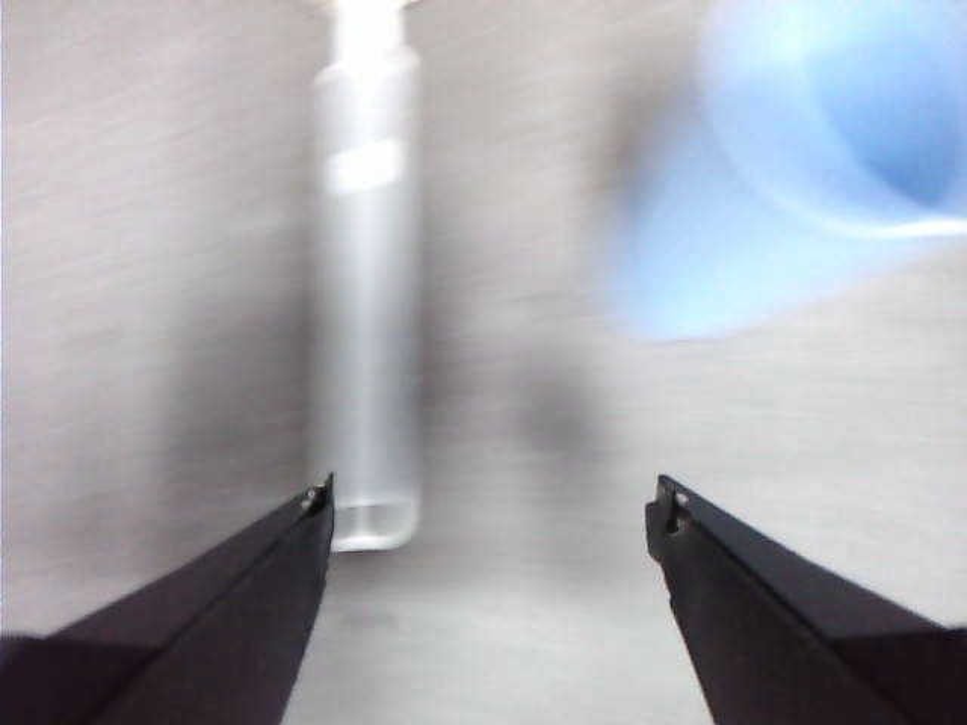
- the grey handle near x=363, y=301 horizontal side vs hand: left
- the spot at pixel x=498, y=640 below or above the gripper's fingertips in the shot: below
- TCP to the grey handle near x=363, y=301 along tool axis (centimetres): 11.7
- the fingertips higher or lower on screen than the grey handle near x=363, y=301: lower
